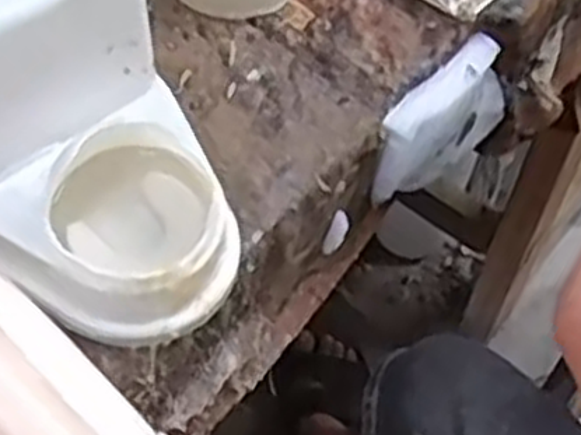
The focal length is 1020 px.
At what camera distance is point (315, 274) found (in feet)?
1.78

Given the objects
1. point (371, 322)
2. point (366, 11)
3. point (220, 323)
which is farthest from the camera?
point (371, 322)

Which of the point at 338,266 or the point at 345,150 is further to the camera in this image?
the point at 338,266

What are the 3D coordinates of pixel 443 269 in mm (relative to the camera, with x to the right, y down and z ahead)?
(186, 63, 1236)

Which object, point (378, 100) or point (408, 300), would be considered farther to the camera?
point (408, 300)

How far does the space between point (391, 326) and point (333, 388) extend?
0.14 meters

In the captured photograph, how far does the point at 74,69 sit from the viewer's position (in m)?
0.41

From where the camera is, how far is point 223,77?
1.613 feet

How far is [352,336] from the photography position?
1.18m

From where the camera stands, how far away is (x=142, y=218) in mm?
424

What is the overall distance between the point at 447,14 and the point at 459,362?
23.1 cm

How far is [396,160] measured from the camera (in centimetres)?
51.1

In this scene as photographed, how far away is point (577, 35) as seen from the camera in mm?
619

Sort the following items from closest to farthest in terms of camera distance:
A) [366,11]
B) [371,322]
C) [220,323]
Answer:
[220,323]
[366,11]
[371,322]

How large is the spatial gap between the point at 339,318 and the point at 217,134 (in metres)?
0.73

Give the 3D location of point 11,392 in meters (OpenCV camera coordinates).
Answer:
(-0.031, 0.019, 0.116)

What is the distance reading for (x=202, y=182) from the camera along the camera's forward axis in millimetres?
428

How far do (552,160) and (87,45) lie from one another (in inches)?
26.24

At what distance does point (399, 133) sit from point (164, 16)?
0.13 meters

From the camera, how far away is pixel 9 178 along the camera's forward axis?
41.3cm

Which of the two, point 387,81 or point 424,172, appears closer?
point 387,81

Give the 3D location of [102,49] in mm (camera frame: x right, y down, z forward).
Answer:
(-74, -67, 407)

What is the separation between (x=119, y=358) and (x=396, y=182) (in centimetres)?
18.3
